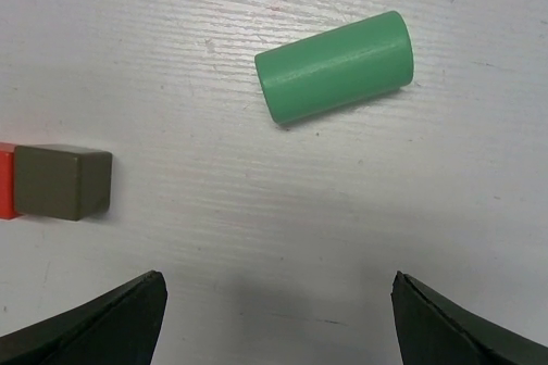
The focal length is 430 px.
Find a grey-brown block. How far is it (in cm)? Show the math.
Location: (62, 180)
Opposite edges: (63, 146), (63, 218)
Apparent span = 218 - 146 = 72 px
Real span ~ 3.1 cm
Depth = focal length * real span / apparent span = 430 * 3.1 / 72 = 18.5 cm
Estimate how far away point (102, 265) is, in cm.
21.6
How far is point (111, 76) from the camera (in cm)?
19.5
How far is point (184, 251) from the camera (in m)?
0.212
